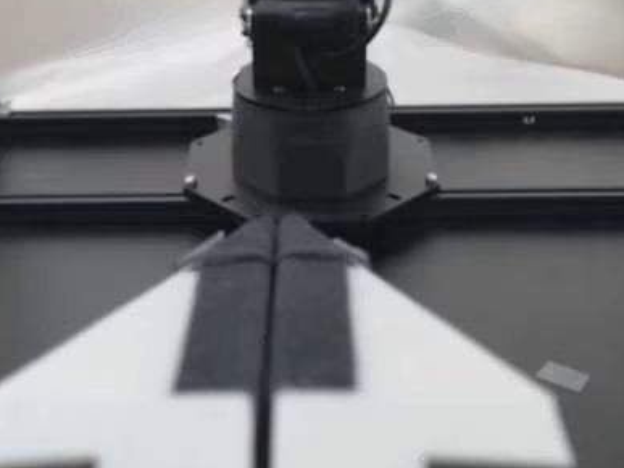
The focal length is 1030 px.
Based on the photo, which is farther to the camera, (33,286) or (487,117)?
(487,117)

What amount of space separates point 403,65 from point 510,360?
45.7 centimetres

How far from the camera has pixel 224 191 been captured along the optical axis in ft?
2.681

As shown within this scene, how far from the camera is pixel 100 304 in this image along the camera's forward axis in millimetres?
728

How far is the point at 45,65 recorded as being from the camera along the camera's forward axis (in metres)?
1.002

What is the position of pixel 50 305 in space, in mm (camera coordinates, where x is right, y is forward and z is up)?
(-187, 726, -51)

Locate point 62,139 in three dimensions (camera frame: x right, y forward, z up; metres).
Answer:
(-0.245, 0.998, 0.093)

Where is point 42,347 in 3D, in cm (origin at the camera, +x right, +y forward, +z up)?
(-18.0, 68.0, -7.6)

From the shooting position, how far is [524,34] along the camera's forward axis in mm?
1040

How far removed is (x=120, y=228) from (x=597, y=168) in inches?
16.81

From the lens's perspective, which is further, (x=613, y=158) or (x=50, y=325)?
(x=613, y=158)

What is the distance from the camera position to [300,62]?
744 millimetres

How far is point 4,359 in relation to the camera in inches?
26.31

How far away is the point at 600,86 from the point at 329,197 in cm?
38.8

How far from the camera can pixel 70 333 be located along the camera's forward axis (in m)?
0.696

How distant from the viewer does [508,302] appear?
0.731 metres

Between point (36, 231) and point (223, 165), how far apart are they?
0.163 meters

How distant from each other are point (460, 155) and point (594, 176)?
12.1 centimetres

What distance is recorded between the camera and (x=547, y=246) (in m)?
0.807

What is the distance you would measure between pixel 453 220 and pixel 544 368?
8.32 inches
